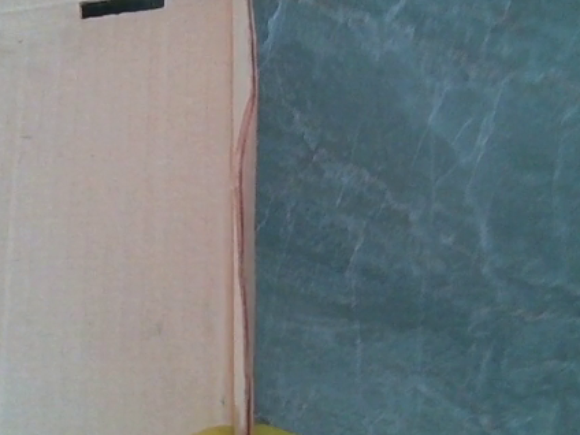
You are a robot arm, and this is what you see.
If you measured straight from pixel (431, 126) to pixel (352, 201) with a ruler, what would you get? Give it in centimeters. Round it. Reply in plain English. A string stretched from pixel (431, 126) to pixel (352, 201) would measure 3 cm.
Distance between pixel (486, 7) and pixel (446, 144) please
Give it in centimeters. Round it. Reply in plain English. In the real scene, pixel (486, 7) and pixel (446, 144) are separated by 5 cm, point to point.
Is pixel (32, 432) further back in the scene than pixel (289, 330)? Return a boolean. False
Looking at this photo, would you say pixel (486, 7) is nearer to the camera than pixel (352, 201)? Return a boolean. False
